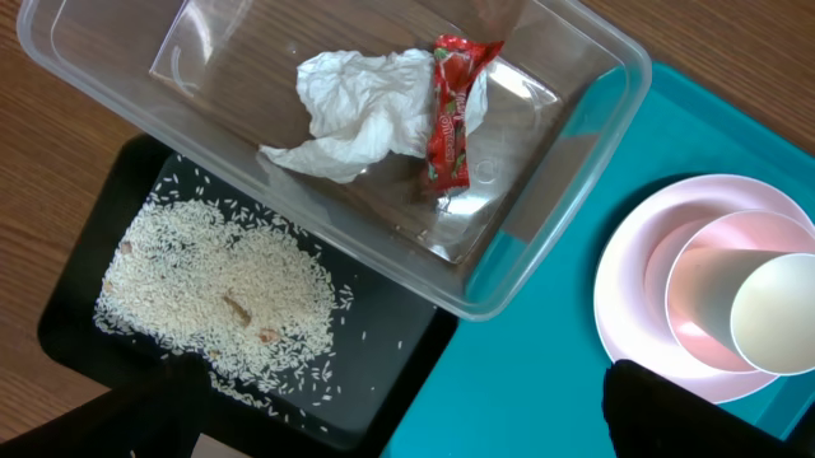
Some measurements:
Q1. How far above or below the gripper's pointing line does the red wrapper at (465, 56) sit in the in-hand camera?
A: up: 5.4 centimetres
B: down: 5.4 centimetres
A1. A

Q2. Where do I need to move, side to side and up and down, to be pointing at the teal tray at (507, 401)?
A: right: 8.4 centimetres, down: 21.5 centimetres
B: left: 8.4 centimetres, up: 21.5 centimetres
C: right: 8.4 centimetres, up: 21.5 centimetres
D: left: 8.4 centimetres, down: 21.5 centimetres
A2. A

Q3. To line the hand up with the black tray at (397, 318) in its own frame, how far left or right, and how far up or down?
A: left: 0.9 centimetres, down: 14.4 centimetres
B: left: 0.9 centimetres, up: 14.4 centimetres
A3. A

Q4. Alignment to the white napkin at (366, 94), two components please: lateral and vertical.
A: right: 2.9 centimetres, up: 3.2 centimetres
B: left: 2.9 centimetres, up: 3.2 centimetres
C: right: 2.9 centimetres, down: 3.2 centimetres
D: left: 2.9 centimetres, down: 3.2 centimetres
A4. B

